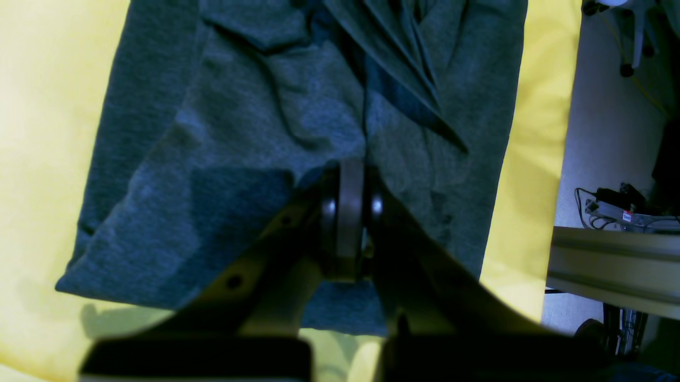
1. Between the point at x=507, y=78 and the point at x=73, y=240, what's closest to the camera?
point at x=73, y=240
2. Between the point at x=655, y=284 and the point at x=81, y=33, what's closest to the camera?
point at x=81, y=33
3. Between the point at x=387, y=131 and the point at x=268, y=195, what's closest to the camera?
point at x=268, y=195
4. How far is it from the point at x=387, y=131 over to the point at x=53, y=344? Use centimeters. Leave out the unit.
17
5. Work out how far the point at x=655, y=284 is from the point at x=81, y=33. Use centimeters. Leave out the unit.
38
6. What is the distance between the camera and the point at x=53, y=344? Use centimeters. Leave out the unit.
11
